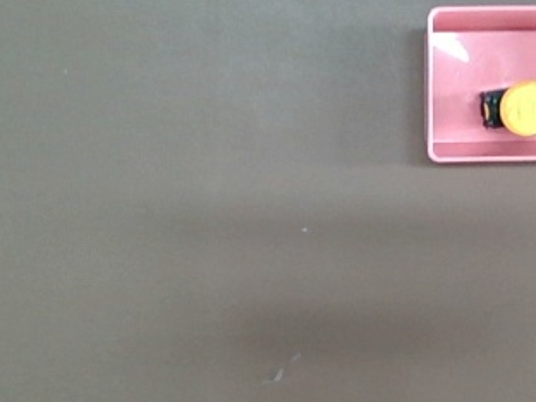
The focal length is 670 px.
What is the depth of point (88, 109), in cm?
53.6
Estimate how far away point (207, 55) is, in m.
0.532
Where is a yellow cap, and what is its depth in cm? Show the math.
Pixel: (529, 102)
Opposite edges: (527, 81), (527, 136)
Apparent span = 136 − 81 = 55 px
Actual span ≈ 3.8 cm
Distance = focal length × actual span ÷ apparent span = 670 × 3.8 ÷ 55 = 46.3 cm
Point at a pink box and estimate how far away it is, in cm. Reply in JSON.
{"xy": [483, 47], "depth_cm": 54.3}
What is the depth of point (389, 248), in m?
0.575
